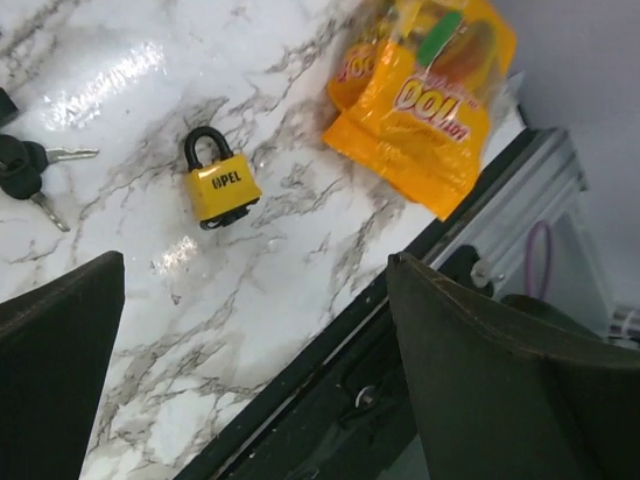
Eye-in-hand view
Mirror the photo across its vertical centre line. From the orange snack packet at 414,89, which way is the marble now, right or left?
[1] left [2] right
[2] right
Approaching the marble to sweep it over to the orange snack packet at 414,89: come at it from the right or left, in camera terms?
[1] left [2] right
[1] left
